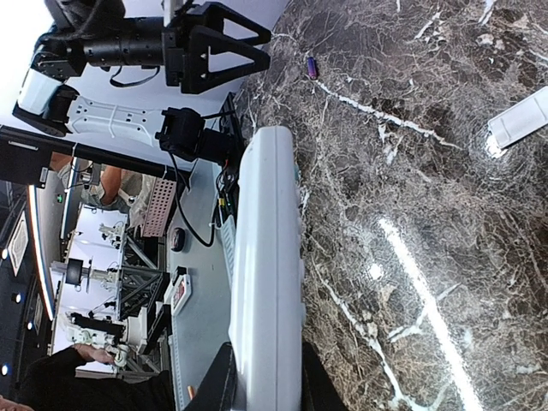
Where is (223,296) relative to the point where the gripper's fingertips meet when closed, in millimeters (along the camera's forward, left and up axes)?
(382, 73, -101)

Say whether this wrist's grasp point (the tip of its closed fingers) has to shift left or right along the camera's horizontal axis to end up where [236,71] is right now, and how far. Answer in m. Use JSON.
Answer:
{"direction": "left", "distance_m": 0.028}

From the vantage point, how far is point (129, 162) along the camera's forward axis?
0.765 m

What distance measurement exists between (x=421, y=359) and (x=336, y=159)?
0.697ft

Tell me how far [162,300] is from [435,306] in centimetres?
82.1

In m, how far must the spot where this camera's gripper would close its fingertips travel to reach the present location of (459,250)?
0.154

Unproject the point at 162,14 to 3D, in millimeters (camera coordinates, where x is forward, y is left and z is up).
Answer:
(528, 230, 426)

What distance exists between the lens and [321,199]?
0.315 meters

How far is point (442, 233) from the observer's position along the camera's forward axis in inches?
7.28

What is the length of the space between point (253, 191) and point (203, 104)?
695 mm

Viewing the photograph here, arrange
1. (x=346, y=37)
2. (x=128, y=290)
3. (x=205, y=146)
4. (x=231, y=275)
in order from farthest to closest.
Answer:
(x=128, y=290) > (x=205, y=146) > (x=231, y=275) > (x=346, y=37)

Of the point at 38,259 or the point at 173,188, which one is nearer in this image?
the point at 173,188

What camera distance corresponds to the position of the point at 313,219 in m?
0.321

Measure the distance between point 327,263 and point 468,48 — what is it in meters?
0.241

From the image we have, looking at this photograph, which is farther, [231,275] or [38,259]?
[38,259]

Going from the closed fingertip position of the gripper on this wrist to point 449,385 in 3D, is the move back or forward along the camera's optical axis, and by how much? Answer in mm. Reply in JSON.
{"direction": "forward", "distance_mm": 52}

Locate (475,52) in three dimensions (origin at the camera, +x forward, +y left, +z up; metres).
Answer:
(0.172, -0.169, 0.124)

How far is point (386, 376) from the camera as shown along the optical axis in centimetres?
19.2

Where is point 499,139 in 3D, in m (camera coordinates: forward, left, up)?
(0.151, -0.158, 0.045)

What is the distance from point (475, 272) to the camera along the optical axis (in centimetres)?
15.6

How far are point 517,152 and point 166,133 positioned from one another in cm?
49.1

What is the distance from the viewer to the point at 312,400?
2.40 inches

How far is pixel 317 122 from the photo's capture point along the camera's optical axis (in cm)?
35.3

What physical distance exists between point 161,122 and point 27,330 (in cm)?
532.3

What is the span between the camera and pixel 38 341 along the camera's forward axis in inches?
142.42

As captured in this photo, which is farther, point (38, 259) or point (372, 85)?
point (38, 259)

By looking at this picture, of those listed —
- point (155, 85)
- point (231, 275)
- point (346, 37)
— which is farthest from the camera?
point (155, 85)
